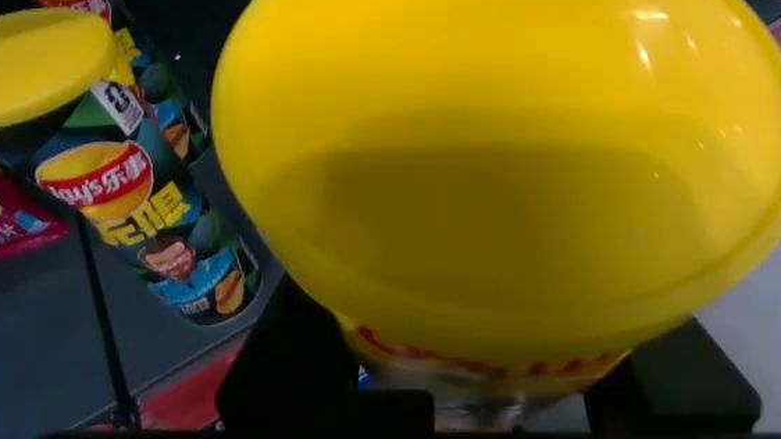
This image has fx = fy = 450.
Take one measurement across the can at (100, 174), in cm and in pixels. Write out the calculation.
True size ≈ 19.5 cm
Opposite edges: (1, 16), (192, 320)
Size in pixels = √((192 − 1)² + (320 − 16)²) = 359 px
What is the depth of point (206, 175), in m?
0.399
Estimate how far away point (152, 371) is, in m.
0.302
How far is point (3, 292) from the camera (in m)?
0.349
